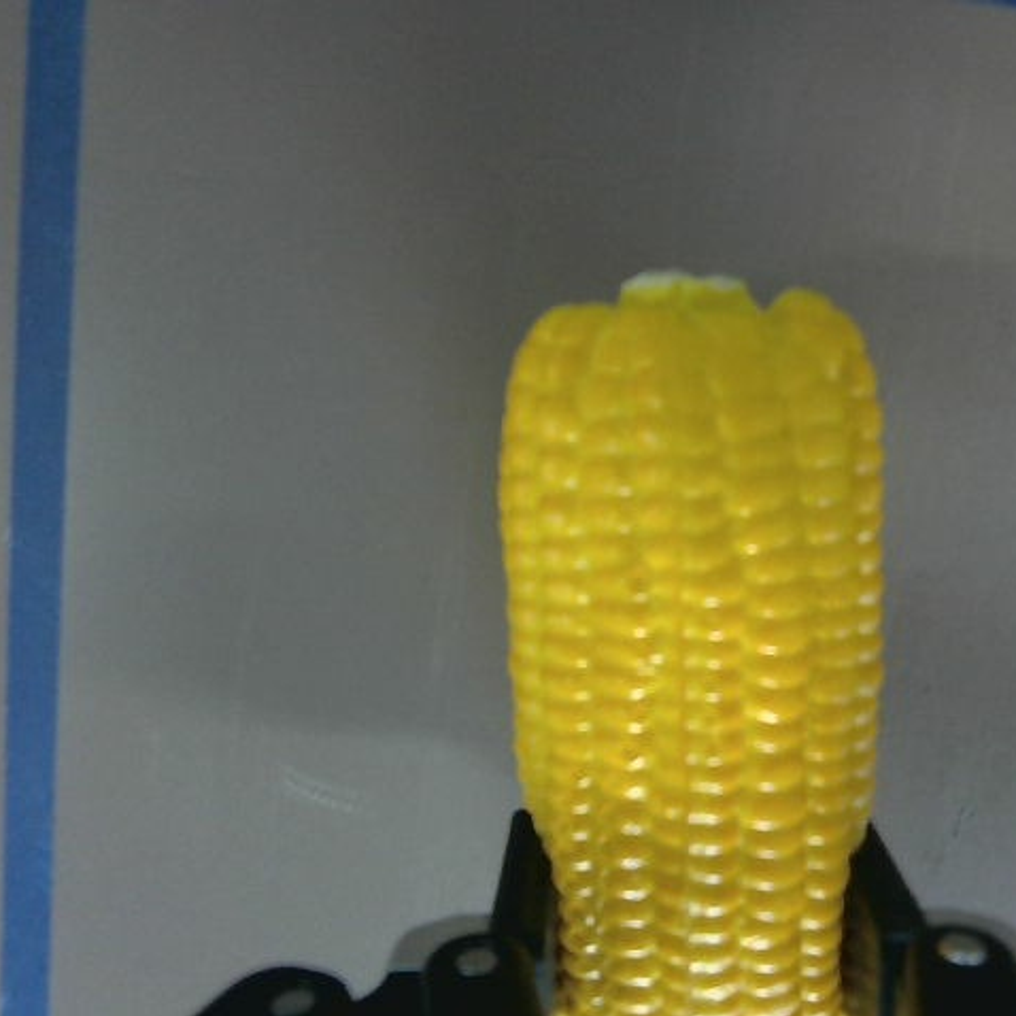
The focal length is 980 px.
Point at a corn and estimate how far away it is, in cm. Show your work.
Position in the image: (691, 458)
Edges: (511, 647), (878, 647)
Span in the image = 878 − 511 = 367 px
True span ≈ 4.7 cm
Depth = focal length × true span ÷ span in the image = 980 × 4.7 ÷ 367 = 12.6 cm
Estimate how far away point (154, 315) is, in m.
0.17
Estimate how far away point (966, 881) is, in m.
0.18
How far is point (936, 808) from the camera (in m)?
0.18
